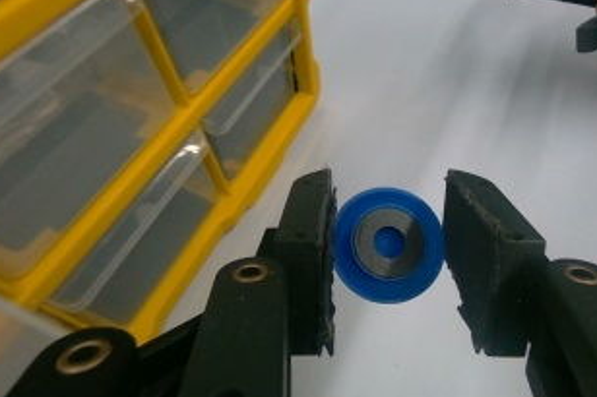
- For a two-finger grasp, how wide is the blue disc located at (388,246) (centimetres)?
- Maybe 2.3 cm.
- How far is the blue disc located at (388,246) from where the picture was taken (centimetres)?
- I'd say 8.8 cm.
